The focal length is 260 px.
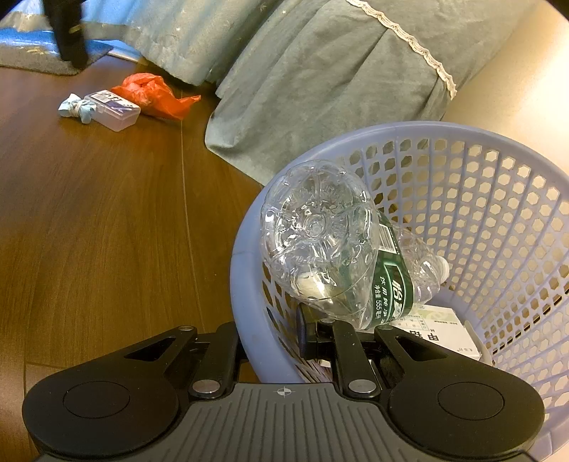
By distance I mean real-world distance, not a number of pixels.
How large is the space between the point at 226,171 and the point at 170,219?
177 millimetres

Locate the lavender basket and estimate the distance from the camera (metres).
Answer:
(462, 141), 0.136 metres

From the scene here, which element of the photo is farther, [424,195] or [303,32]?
[303,32]

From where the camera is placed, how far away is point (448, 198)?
0.544 ft

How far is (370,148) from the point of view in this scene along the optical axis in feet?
0.54

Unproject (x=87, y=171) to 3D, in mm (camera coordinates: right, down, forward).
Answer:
(-221, -86, 243)

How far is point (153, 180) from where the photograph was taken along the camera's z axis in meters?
0.30

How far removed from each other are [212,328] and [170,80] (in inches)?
26.63

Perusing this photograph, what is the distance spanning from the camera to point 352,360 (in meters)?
0.06

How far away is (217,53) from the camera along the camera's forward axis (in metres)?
0.52

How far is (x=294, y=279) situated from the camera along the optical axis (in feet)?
0.38

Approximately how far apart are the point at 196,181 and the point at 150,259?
0.17 meters

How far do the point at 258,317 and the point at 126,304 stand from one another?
0.16m

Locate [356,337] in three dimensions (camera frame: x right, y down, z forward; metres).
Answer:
(0.026, 0.030, 0.077)

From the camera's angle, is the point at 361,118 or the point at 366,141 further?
the point at 361,118

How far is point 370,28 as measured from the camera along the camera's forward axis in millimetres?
302

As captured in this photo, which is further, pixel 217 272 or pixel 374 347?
pixel 217 272

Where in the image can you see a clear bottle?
(330, 248)

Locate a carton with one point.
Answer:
(441, 332)

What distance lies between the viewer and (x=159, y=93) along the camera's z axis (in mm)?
360
